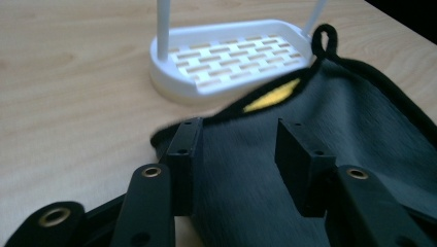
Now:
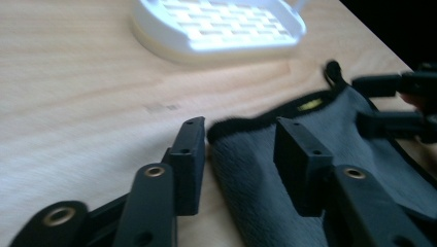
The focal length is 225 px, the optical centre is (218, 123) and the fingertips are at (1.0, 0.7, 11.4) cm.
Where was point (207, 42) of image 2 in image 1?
[216, 83]
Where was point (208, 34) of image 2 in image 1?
[217, 74]
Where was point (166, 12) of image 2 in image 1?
[176, 66]
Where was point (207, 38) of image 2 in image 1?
[216, 79]
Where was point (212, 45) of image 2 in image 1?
[220, 85]
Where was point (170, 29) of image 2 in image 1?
[179, 81]
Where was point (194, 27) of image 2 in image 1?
[203, 71]
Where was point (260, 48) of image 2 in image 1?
[269, 78]
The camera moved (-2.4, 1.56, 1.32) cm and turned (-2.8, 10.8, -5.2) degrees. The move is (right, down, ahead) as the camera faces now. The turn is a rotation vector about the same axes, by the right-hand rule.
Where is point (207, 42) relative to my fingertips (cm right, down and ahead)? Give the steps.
Same point in image 1: (216, 83)
Lens distortion: small
Corrected for the turn = (216, 83) rotated by (2.8, -10.8, 5.2) degrees = (177, 69)
Disparity in x = 177 − 207 = -30 px
Pixels from centre = 177 − 218 = -41 px
Depth = (focal length × move right − pixels from centre × move ahead) / disparity = (225 × (-2.4) − (-41) × 1.32) / (-30) = (-540 − (-54.12)) / (-30) = -485.88 / (-30) = 16.2 cm
Right of the camera = (x − centre x) × depth / focal length = (207 − 218) × 16.2 / 225 = -0.8 cm
Down from the camera = (y − centre y) × depth / focal length = (42 − 123) × 16.2 / 225 = -5.8 cm
From the fingertips = (right, down, depth) − fingertips = (-0.8, -5.8, 16.2) − (1.0, 0.7, 11.4) = (-1.8, -6.5, 4.8) cm
Between the fingers? no
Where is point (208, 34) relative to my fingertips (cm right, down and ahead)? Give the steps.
Same point in image 1: (217, 74)
Lens distortion: small
Corrected for the turn = (217, 74) rotated by (2.8, -10.8, 5.2) degrees = (179, 60)
Disparity in x = 179 − 208 = -29 px
Pixels from centre = 179 − 218 = -39 px
Depth = (focal length × move right − pixels from centre × move ahead) / disparity = (225 × (-2.4) − (-39) × 1.32) / (-29) = (-540 − (-51.48)) / (-29) = -488.52 / (-29) = 16.8 cm
Right of the camera = (x − centre x) × depth / focal length = (208 − 218) × 16.8 / 225 = -0.7 cm
Down from the camera = (y − centre y) × depth / focal length = (34 − 123) × 16.8 / 225 = -6.6 cm
From the fingertips = (right, down, depth) − fingertips = (-0.7, -6.6, 16.8) − (1.0, 0.7, 11.4) = (-1.7, -7.3, 5.4) cm
Between the fingers? no
